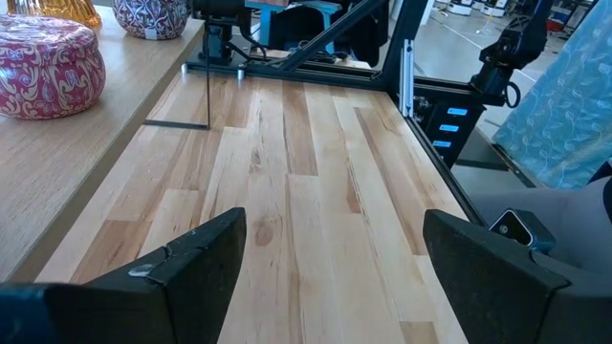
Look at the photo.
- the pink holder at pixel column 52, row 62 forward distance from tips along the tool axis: 0.069 meters
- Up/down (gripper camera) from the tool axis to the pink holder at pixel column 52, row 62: up
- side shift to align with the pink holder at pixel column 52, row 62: 0.140 meters to the left
